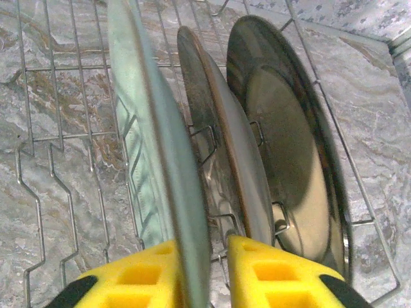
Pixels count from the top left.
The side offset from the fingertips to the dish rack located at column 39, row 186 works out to 0.162 metres to the left.
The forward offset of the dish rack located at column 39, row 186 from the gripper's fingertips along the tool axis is 0.135 metres.
